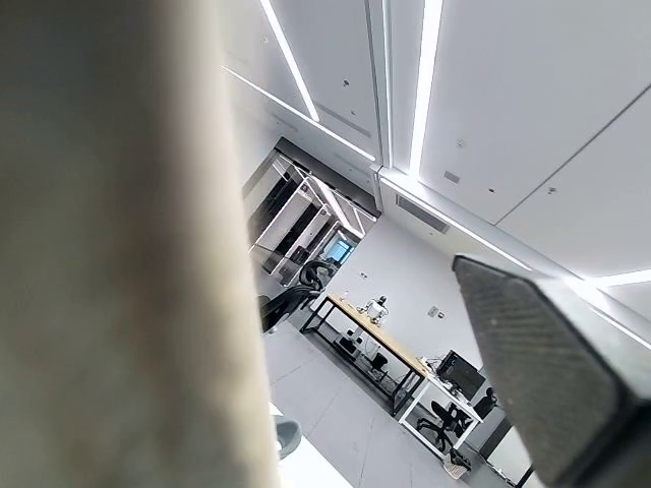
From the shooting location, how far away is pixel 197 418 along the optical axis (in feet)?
0.21

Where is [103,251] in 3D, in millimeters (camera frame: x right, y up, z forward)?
(-43, 0, 60)

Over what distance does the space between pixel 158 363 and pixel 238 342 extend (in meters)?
0.02

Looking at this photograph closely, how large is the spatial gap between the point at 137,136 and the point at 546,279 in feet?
0.29

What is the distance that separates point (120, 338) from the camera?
0.06m

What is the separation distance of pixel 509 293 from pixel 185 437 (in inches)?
3.01

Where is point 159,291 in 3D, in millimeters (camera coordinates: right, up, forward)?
(-35, -8, 66)

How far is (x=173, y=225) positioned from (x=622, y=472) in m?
0.09

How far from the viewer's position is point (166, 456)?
0.07 meters

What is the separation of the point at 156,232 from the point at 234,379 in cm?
3.4

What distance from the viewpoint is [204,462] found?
0.07m

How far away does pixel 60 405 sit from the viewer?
0.175ft

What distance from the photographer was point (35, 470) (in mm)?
55

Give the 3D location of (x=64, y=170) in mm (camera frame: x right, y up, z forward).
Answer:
(-49, 15, 58)

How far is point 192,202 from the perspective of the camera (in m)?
0.06

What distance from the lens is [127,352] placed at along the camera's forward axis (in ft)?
0.20

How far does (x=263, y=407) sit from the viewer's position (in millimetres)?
72
